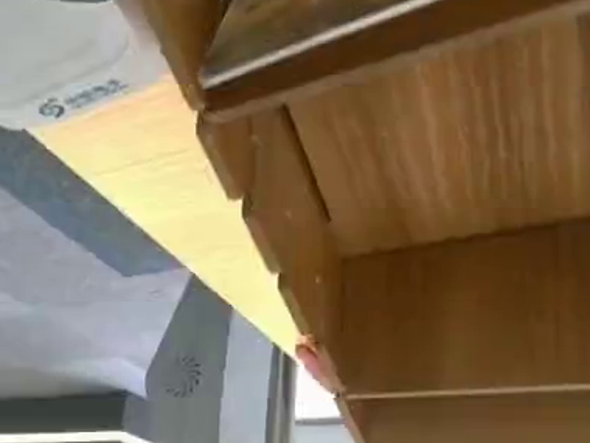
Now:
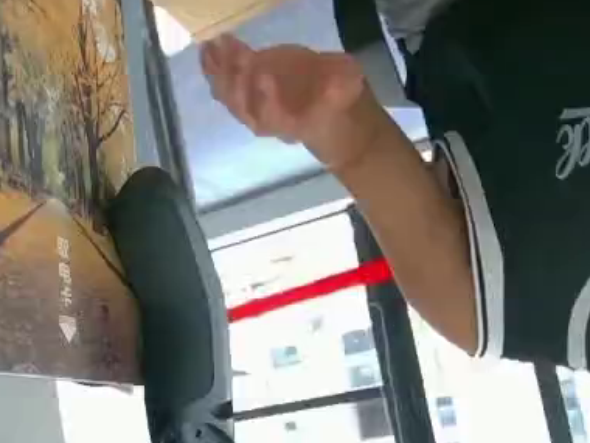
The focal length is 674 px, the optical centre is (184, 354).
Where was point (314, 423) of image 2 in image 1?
out of view
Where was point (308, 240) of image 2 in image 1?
out of view
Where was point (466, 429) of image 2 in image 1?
out of view
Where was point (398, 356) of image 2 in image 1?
out of view
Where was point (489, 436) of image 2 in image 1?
out of view
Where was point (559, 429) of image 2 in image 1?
out of view
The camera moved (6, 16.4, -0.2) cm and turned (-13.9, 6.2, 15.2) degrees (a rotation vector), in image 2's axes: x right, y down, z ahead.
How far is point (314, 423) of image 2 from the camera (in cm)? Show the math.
Match in image 1: out of view, so can't triangulate
Depth by eye ≈ 408.3 cm
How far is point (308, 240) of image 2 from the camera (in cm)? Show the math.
Match in image 1: out of view, so can't triangulate
Depth by eye ≈ 427.4 cm
